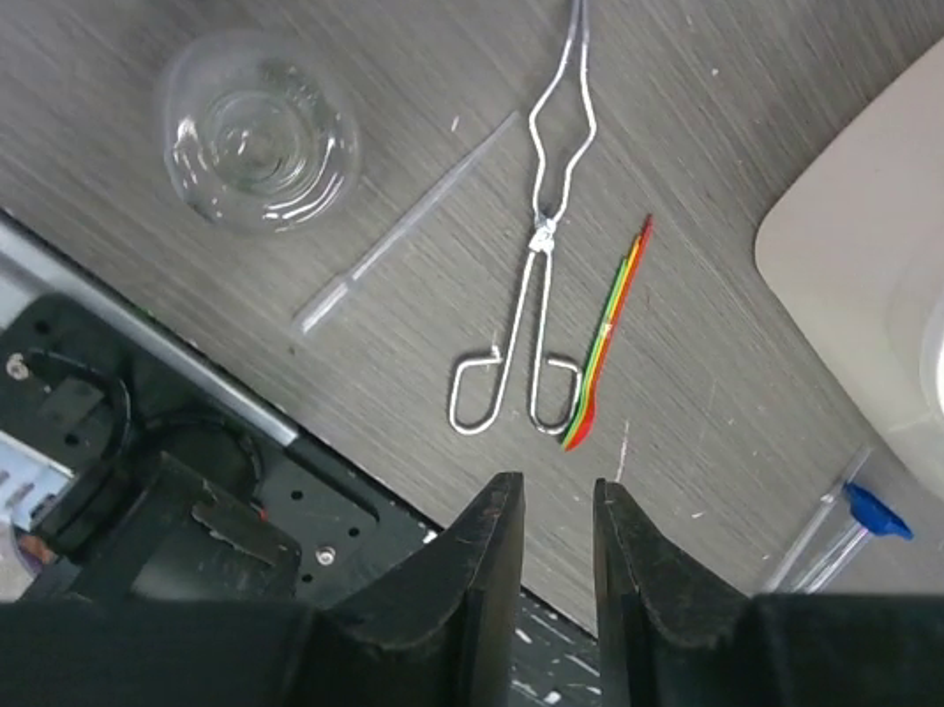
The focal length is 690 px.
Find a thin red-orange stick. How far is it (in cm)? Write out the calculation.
Position in the image: (609, 330)
Endpoints: (571, 450), (639, 229)
Size in the image = √((639 − 571)² + (450 − 229)²) = 231 px
True size ≈ 13.4 cm
Depth = focal length × true size ÷ size in the image = 690 × 13.4 ÷ 231 = 40.0 cm
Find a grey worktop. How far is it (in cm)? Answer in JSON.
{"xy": [741, 92], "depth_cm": 36.4}
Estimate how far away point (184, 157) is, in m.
0.26
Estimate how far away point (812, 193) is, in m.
0.37
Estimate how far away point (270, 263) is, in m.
0.33
